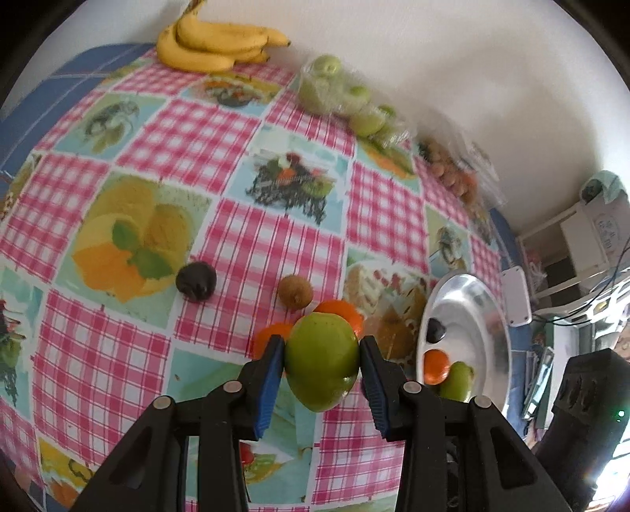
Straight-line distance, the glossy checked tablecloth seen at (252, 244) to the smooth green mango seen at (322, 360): 12.3 cm.
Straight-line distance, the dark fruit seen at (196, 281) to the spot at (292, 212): 11.2 cm.
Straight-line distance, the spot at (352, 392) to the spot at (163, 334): 15.7 cm.
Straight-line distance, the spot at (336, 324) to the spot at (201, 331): 10.2 cm.
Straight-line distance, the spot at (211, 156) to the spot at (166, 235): 9.3 cm.
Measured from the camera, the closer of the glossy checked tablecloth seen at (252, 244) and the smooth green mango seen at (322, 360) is the smooth green mango.
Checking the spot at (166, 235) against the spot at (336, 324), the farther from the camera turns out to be the spot at (166, 235).
